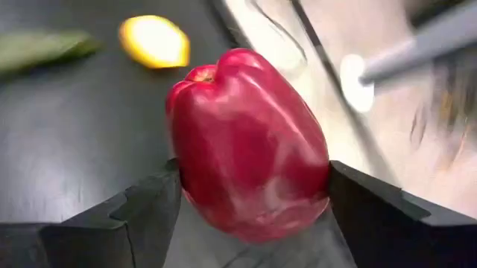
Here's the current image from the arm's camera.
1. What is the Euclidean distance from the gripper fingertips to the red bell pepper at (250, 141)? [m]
0.023 m
